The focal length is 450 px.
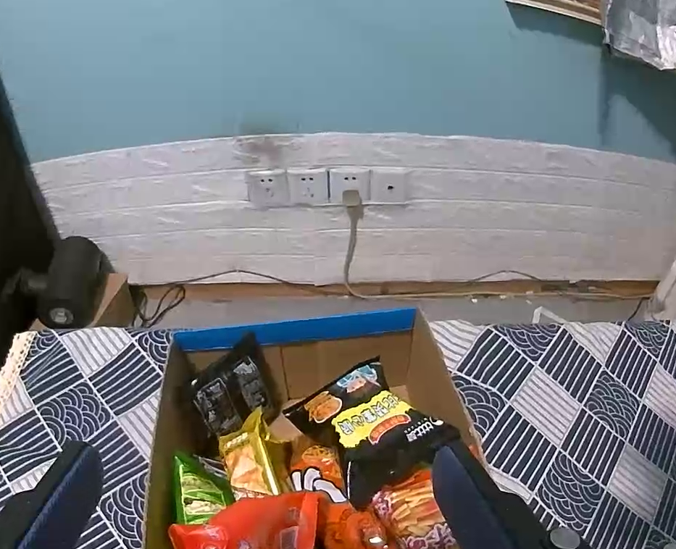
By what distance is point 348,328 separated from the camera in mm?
394

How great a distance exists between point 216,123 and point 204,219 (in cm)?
23.1

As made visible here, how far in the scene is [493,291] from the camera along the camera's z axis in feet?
3.62

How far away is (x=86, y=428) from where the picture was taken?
40.2 centimetres

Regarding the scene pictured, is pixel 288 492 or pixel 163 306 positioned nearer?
pixel 288 492

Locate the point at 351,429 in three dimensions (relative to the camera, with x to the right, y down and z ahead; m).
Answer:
(0.011, 0.105, 0.292)

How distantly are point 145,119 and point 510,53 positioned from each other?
28.66 inches

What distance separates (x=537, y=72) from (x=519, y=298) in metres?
0.57

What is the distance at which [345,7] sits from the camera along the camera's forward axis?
68.9cm

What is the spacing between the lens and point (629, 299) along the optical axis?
111.1 centimetres

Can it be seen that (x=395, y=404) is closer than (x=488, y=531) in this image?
No

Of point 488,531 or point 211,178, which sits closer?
point 488,531

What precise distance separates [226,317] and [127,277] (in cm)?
27.2

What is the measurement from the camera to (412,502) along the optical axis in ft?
0.82

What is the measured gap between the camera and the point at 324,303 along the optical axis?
3.532 ft

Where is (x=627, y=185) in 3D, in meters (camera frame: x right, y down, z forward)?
(0.717, -0.234, 0.911)

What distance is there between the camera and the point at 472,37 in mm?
724

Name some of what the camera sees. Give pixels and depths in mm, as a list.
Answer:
- orange striped bag [420,529]: 232 mm
- yellow bag [250,460]: 291 mm
- green bag [199,488]: 279 mm
- yellow label [377,419]: 297 mm
